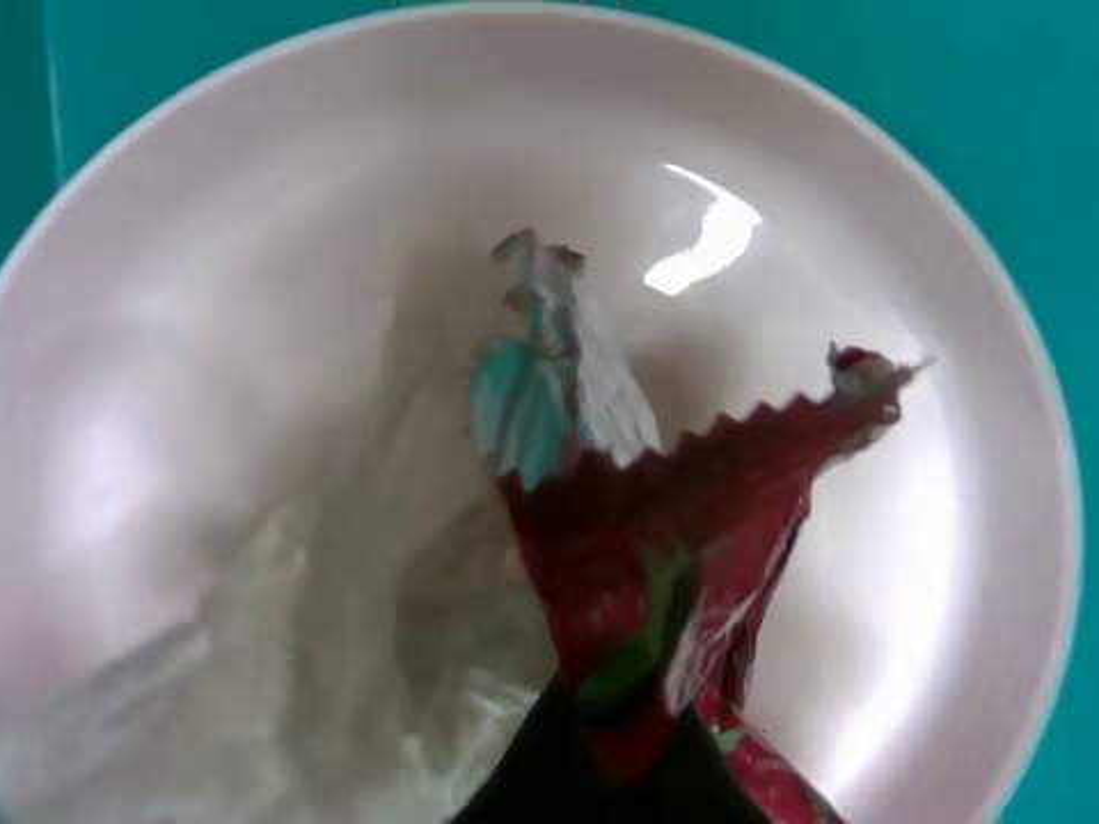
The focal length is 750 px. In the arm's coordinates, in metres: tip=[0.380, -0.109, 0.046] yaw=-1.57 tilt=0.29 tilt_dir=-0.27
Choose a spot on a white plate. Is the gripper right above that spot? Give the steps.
White plate: at (184, 344)
Where the gripper would land: (595, 549)
Gap right in the picture ≈ -0.069 m
Gap up in the picture ≈ 0.039 m
Picture right, in the arm's axes = (cos(yaw), sin(yaw)) = (cos(-1.57), sin(-1.57)) = (0.001, -1.000)
Picture up, in the arm's axes = (-sin(yaw), cos(yaw)) = (1.000, 0.001)
Move = gap right · picture right + gap up · picture up = -0.069 · (0.001, -1.000) + 0.039 · (1.000, 0.001) = (0.039, 0.069) m
New position = tip + move = (0.380, -0.109) + (0.039, 0.069) = (0.419, -0.040) m
Distance to move = √(0.039² + 0.069²) = 0.079 m
Lined up (within 0.02 m)? 0.079 ≥ 0.02, so no
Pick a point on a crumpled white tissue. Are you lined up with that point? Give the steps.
Crumpled white tissue: at (259, 664)
Where the gripper would land: (595, 549)
Gap right in the picture ≈ -0.060 m
Gap up in the picture ≈ -0.018 m
Picture right, in the arm's axes = (cos(yaw), sin(yaw)) = (cos(-1.57), sin(-1.57)) = (0.001, -1.000)
Picture up, in the arm's axes = (-sin(yaw), cos(yaw)) = (1.000, 0.001)
Move = gap right · picture right + gap up · picture up = -0.060 · (0.001, -1.000) + (-0.018) · (1.000, 0.001) = (-0.018, 0.060) m
New position = tip + move = (0.380, -0.109) + (-0.018, 0.060) = (0.362, -0.049) m
Distance to move = √((-0.018)² + 0.060²) = 0.063 m
Lined up (within 0.02 m)? 0.063 ≥ 0.02, so no
